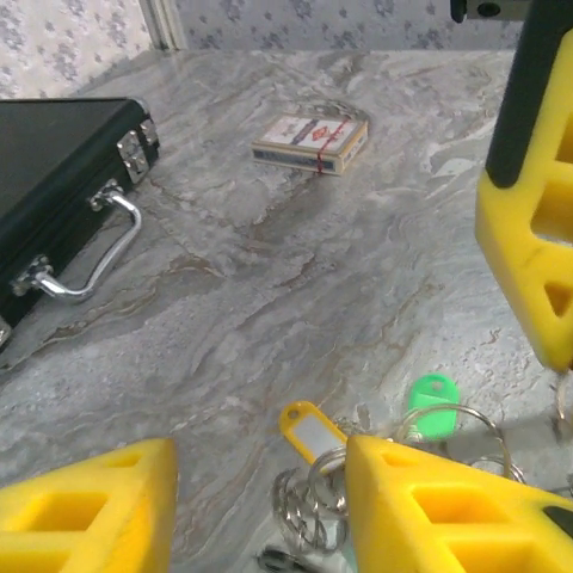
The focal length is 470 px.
Depth of the metal handle at pixel (37,277) from the viewer, in inches? Answer in JSON. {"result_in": 13}
How far into the scene is the yellow key tag at pixel (308,429), counting from the camera, in inches? Answer in JSON. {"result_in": 9}
